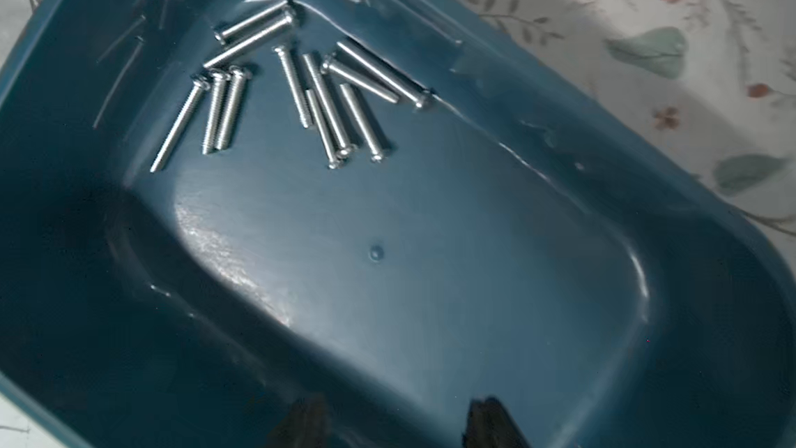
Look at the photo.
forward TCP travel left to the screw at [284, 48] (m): 0.127
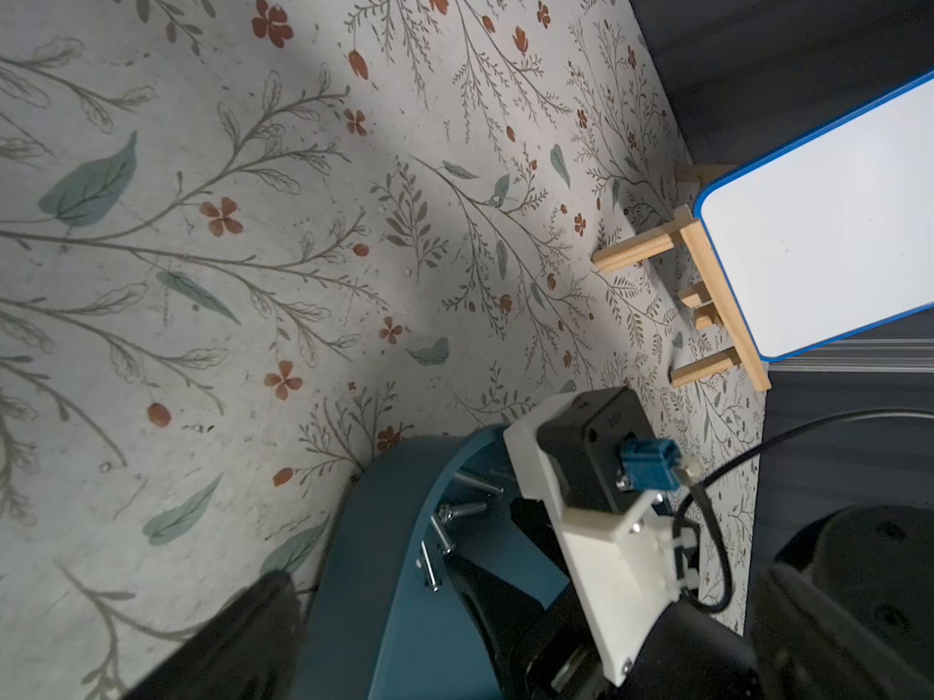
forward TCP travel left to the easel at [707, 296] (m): 0.301
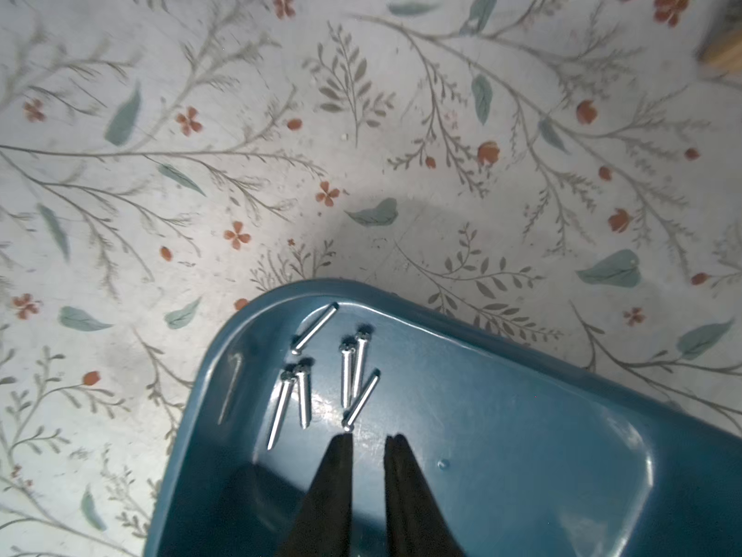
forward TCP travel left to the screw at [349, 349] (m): 0.073
